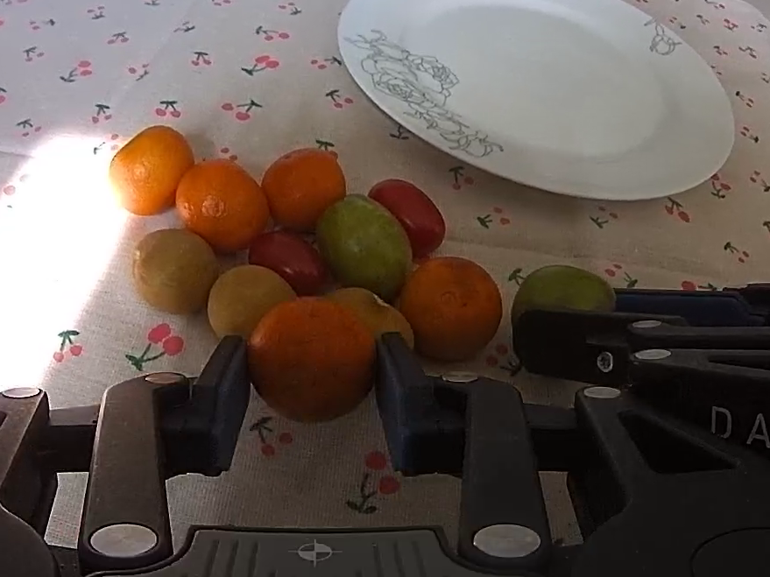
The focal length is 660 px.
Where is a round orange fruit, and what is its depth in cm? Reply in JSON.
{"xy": [221, 200], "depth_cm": 20.8}
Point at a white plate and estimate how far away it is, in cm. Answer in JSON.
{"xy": [537, 78], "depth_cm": 30.9}
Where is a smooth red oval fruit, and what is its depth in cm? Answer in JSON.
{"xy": [406, 200], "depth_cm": 22.5}
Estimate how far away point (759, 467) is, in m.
0.06
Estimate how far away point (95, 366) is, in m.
0.19
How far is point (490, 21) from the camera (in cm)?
34.4
